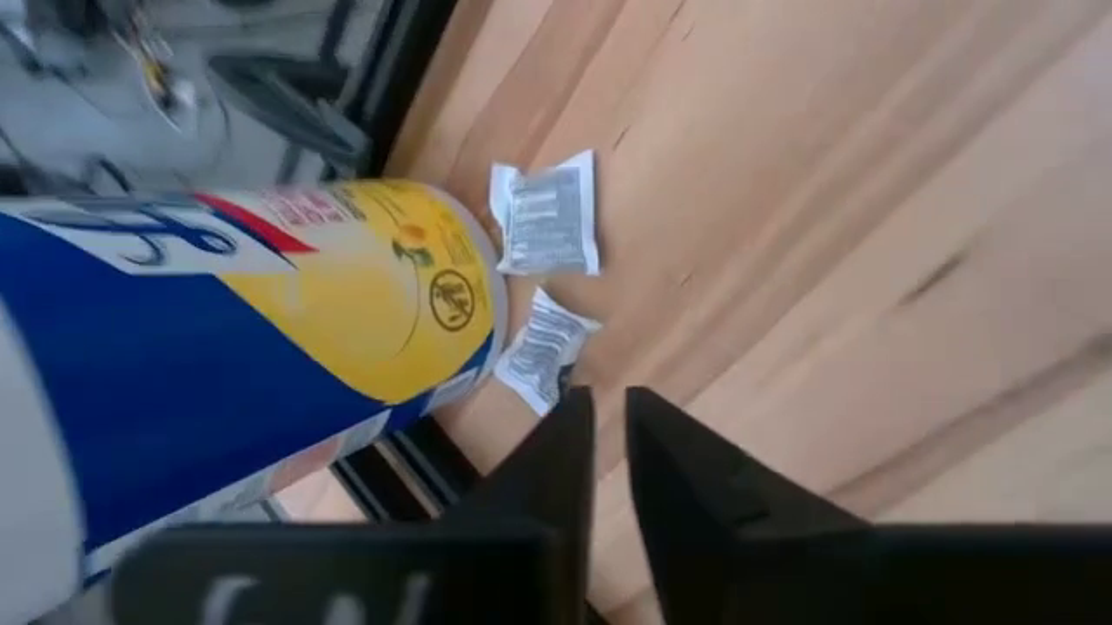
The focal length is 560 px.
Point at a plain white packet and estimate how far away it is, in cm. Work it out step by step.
Position in the image: (542, 202)
Opposite edges: (541, 173), (546, 272)
Span in pixels = sqrt((546 - 541)**2 + (272 - 173)**2) = 99 px
Real span ~ 3.9 cm
Depth = focal length * real span / span in pixels = 560 * 3.9 / 99 = 22.1 cm
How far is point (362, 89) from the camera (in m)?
0.244
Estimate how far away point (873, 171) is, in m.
0.167
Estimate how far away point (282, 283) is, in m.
0.163
